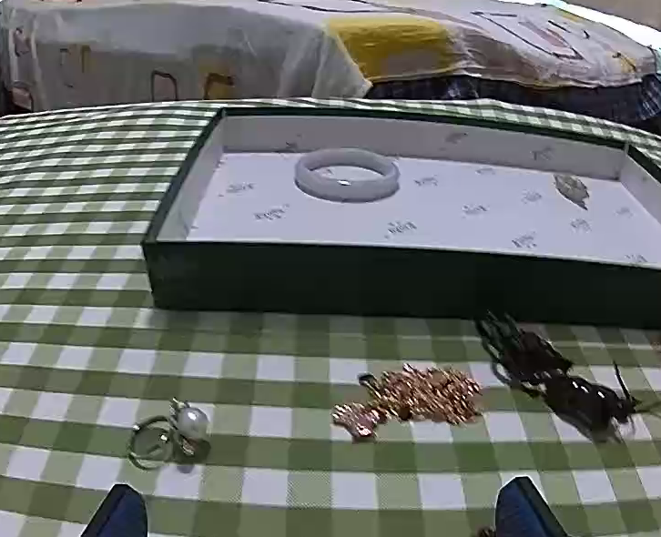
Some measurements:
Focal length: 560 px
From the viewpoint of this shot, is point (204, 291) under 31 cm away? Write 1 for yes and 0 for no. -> 1
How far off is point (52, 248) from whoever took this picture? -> 29.4 cm
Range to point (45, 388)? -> 20.1 cm
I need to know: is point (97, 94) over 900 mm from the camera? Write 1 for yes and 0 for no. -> 1
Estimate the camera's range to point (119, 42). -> 102.8 cm
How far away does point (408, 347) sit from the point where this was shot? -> 23.3 cm
